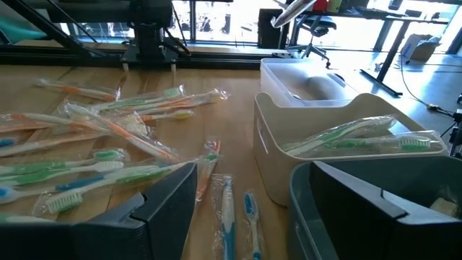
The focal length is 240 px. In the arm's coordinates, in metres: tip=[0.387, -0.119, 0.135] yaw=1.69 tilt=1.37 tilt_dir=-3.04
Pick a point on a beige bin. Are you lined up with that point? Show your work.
Beige bin: at (289, 159)
Spot straight below the gripper: below the image
Offset right in the image ≈ 0.045 m
Offset up in the image ≈ 0.089 m
Image right, in the arm's axes = (cos(yaw), sin(yaw)) = (cos(1.69), sin(1.69)) = (-0.119, 0.993)
Image up, in the arm's axes = (-sin(yaw), cos(yaw)) = (-0.993, -0.119)
Move = offset right × image right + offset up × image up = 0.045 × (-0.119, 0.993) + 0.089 × (-0.993, -0.119) = (-0.094, 0.034) m
Target = tip + move = (0.387, -0.119) + (-0.094, 0.034) = (0.293, -0.085) m
Length of the move = √((-0.094)² + 0.034²) = 0.100 m
Lined up (within 0.02 m)? 0.100 ≥ 0.02, so no
